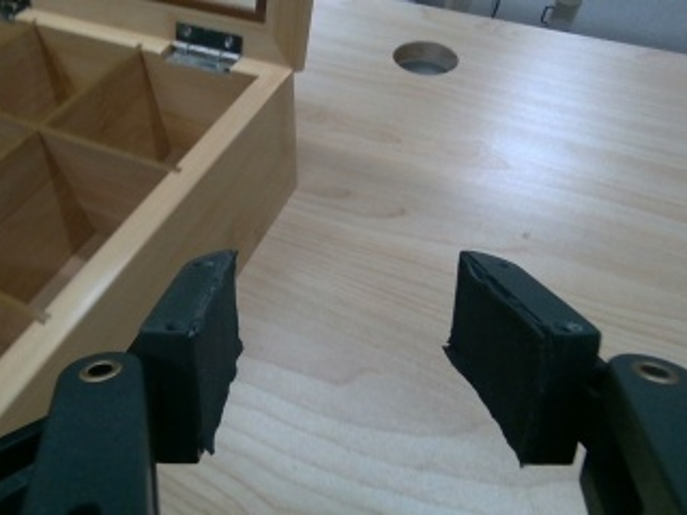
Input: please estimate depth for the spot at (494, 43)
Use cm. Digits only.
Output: 38.2
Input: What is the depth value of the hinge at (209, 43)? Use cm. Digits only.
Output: 22.3
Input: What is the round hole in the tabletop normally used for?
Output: It is normally used for passing cables through the tabletop.
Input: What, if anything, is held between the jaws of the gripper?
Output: Nothing at all
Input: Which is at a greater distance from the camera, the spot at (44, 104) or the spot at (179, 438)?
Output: spot at (44, 104)
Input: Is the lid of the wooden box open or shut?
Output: The lid of the wooden box is open.
